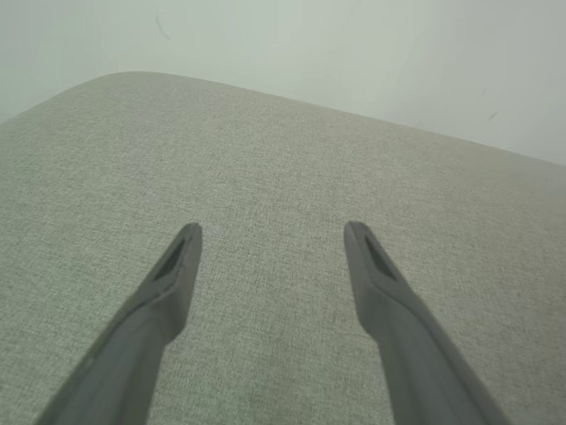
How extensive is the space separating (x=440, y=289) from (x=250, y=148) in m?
0.187

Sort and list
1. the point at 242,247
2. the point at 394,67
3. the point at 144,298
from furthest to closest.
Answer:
the point at 394,67, the point at 242,247, the point at 144,298

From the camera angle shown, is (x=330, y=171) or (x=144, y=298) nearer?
(x=144, y=298)

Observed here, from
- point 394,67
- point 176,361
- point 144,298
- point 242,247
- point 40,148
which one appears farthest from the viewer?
point 394,67

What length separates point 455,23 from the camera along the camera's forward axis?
52.7cm

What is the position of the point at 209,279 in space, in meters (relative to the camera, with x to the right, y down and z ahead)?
(-0.042, 0.038, 0.195)

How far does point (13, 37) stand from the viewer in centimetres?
61.7

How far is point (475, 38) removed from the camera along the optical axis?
0.534m

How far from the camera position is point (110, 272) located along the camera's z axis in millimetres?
191

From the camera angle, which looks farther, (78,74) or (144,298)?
(78,74)

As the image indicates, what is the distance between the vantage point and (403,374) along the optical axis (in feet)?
0.218

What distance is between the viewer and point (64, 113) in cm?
33.1

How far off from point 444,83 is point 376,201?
41.1 centimetres

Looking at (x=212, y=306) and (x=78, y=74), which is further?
(x=78, y=74)

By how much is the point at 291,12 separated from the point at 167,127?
34.6 cm

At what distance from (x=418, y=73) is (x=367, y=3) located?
5.31 inches

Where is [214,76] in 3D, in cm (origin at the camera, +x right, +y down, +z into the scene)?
(-12.2, -24.2, 61.7)

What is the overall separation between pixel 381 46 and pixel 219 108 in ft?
1.060

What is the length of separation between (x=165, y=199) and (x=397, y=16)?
0.484 m

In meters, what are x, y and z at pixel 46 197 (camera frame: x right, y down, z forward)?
(-0.162, -0.010, 0.229)

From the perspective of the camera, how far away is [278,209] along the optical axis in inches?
9.71

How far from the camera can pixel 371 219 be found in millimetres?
255

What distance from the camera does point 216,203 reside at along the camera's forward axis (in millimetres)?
242
